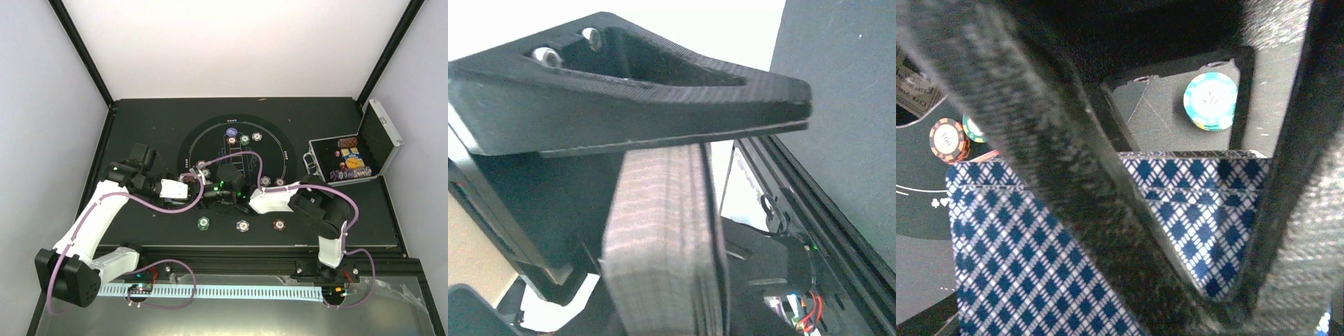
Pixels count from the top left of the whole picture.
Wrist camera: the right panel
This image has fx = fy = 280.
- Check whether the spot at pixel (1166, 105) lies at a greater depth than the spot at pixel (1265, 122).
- Yes
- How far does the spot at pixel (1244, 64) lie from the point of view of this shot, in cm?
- That's 7.0 cm.
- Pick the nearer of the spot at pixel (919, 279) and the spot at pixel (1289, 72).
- Looks like the spot at pixel (1289, 72).
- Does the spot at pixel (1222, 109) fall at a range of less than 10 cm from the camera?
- No
